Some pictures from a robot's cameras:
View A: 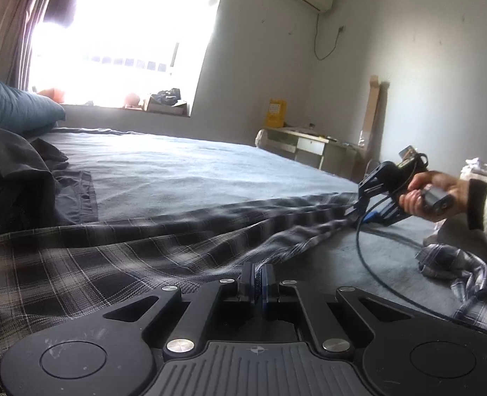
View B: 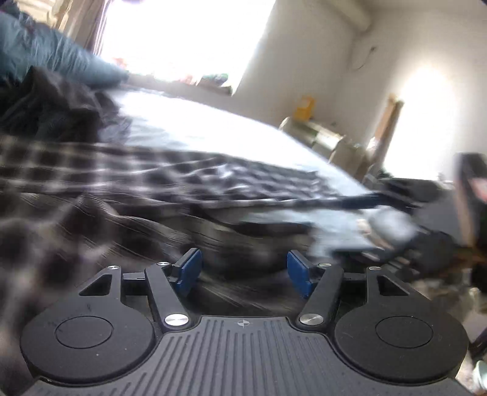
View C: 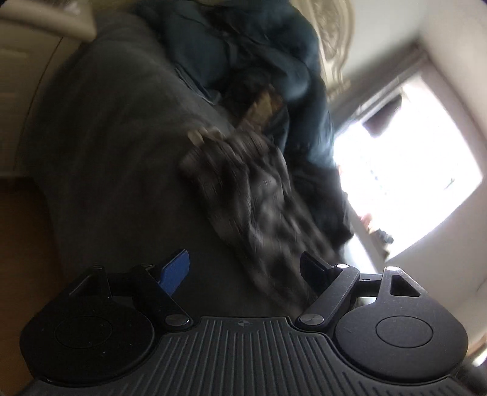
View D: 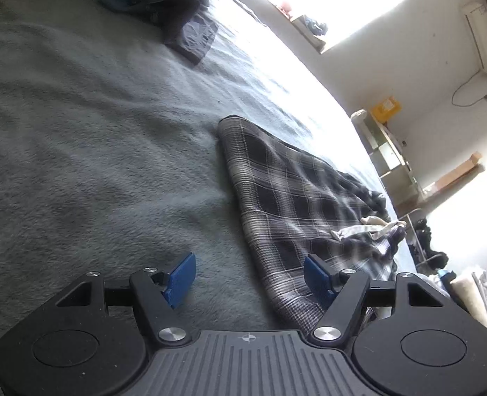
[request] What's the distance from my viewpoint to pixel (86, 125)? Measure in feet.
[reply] 0.5
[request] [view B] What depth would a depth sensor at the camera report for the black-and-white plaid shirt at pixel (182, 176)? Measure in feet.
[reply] 1.2
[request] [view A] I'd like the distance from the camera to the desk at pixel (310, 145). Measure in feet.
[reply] 6.5
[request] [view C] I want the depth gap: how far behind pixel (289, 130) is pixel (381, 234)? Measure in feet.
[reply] 5.2
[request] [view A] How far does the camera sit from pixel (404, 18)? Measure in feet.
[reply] 5.3
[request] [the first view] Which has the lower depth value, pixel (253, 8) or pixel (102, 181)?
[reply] pixel (102, 181)
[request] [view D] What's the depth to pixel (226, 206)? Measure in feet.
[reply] 0.7
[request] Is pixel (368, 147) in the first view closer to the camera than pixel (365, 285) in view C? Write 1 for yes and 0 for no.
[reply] 0
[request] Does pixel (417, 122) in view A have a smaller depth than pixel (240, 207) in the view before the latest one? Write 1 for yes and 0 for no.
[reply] 0
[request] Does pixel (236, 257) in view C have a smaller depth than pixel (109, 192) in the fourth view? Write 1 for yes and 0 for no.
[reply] 0
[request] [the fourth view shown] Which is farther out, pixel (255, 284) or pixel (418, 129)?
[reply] pixel (418, 129)
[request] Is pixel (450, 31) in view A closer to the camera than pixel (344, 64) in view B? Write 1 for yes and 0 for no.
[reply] 1
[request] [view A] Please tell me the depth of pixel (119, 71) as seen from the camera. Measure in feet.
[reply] 7.3
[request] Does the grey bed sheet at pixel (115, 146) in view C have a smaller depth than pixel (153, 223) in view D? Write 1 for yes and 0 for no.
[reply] 0
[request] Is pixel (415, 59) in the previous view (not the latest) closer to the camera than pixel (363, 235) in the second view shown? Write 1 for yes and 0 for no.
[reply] 0
